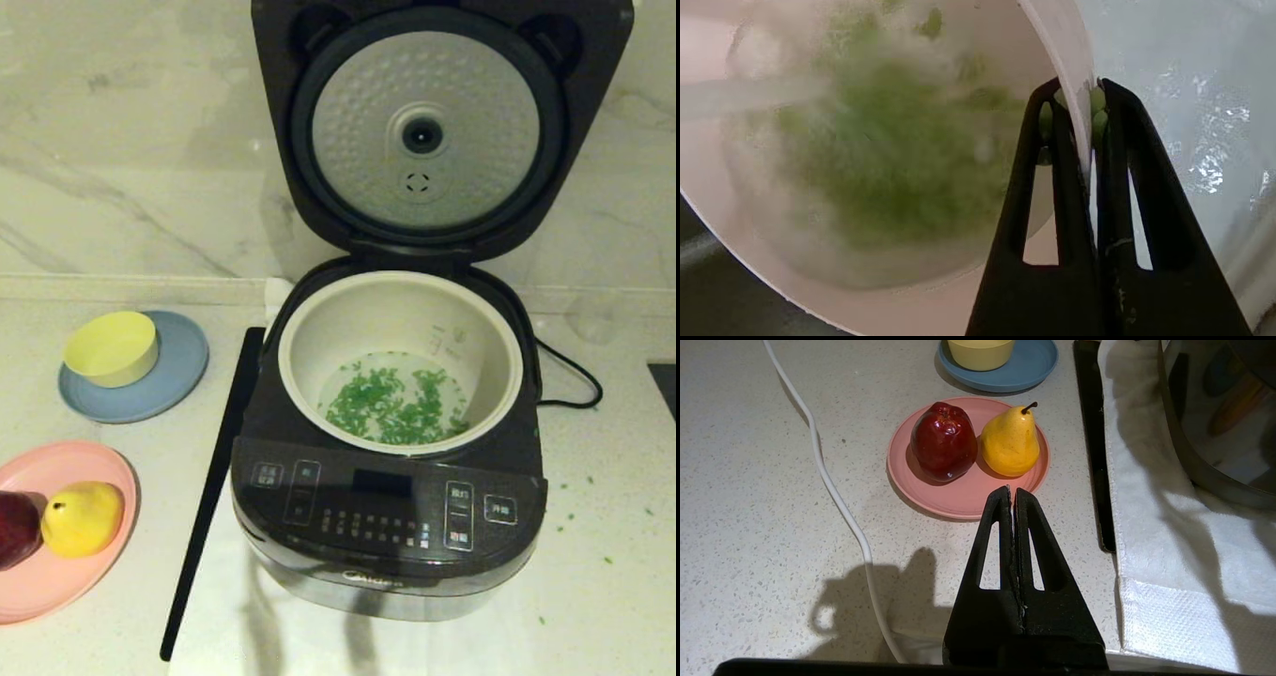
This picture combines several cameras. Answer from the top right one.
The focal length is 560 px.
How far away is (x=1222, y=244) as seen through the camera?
0.380 meters

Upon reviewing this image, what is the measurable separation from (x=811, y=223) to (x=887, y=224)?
0.027 m

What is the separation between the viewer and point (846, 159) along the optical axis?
184 mm

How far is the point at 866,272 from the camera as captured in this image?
186 mm

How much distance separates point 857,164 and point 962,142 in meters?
0.038

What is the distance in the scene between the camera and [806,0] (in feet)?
0.572

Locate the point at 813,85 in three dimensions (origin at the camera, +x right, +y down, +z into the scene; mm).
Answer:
(-52, -27, 182)

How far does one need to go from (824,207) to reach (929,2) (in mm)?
77

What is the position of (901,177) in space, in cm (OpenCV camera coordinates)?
(-2.3, 0.3, 17.8)

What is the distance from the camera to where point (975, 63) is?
16.0 cm

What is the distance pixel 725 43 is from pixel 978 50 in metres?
0.085

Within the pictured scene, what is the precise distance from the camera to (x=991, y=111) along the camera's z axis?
0.534ft

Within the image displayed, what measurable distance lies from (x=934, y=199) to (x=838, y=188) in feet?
0.113

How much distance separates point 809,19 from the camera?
17.6 cm

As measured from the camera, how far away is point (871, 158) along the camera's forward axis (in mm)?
180

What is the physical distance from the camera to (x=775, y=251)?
0.193 metres

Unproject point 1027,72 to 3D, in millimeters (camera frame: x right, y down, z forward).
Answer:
(14, -27, 155)
